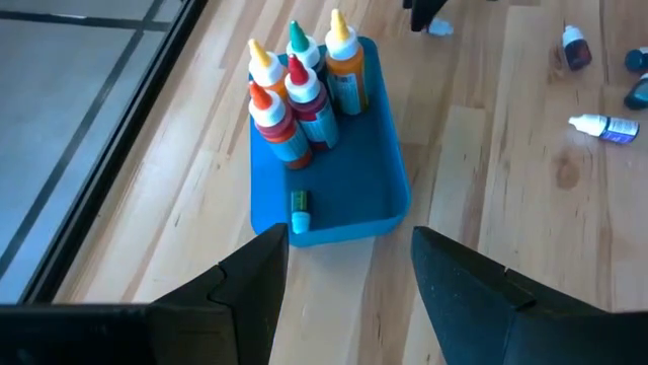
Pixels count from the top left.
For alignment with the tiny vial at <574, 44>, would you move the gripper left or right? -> right
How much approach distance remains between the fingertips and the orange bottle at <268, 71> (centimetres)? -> 19.6
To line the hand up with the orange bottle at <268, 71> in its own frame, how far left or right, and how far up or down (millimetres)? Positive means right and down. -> [-59, -51]
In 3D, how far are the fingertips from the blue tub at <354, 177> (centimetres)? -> 22.1
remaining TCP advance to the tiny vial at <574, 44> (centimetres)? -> 25.1
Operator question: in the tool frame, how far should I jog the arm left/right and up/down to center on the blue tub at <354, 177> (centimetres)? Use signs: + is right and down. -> [1.8, 5.0]
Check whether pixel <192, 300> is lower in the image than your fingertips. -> yes
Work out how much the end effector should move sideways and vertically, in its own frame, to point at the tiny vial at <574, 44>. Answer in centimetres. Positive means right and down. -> [23.3, -7.7]
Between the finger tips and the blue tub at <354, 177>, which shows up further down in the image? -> the finger tips
